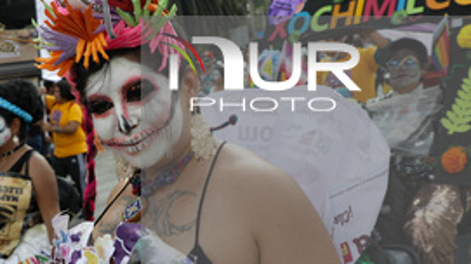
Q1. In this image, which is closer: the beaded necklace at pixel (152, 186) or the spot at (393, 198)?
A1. The spot at (393, 198)

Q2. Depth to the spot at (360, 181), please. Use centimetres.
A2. 104.1 centimetres

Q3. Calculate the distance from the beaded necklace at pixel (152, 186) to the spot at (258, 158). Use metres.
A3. 0.188 metres

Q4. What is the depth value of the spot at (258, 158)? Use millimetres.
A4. 1133 millimetres

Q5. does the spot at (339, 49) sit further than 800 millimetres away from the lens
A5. Yes

